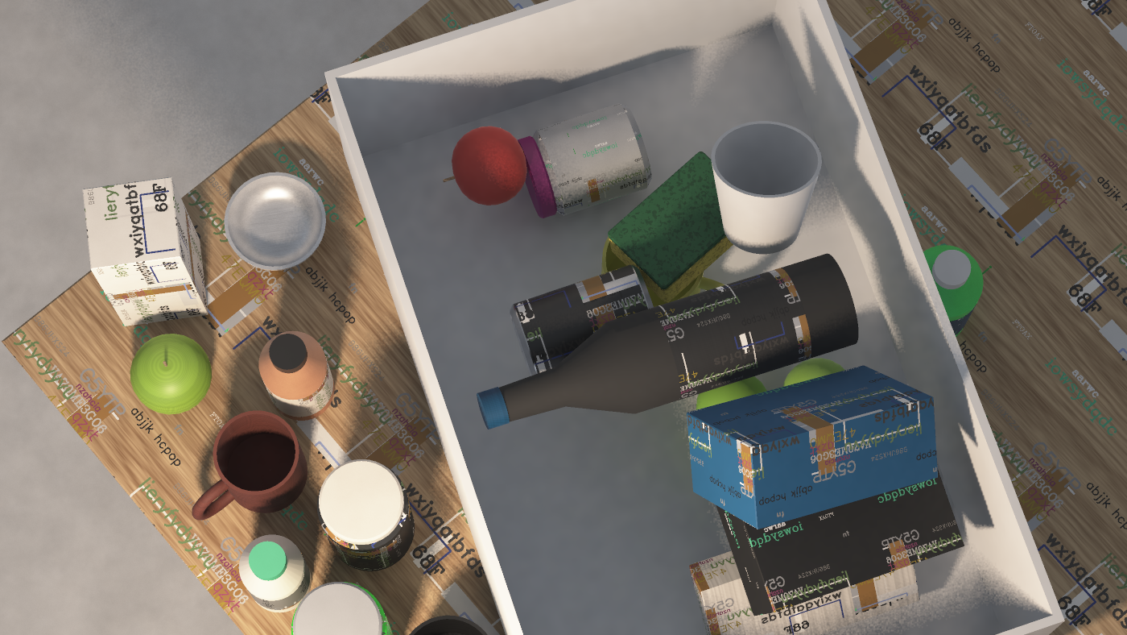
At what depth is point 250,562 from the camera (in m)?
2.324

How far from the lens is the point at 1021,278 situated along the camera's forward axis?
249.4cm

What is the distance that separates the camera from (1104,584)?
2428mm

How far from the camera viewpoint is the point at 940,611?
2420 mm

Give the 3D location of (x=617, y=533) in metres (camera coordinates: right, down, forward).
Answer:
(0.046, 0.182, 2.436)

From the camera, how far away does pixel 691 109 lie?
2.529 m

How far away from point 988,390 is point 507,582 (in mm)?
441

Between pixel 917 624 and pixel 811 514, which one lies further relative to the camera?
pixel 917 624

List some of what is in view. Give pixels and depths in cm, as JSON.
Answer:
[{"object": "box", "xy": [812, 446], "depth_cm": 218.2}, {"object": "mug", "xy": [254, 466], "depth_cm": 245.0}]

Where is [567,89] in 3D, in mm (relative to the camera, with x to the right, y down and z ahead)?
(3, -199, 2531)

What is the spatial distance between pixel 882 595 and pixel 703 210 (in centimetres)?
34.9

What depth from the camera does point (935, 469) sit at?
2.241 m

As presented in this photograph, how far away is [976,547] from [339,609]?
1.761 feet

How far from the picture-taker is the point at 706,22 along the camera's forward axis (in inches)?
97.83

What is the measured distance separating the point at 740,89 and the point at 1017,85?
243 mm

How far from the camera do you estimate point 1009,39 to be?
8.361ft
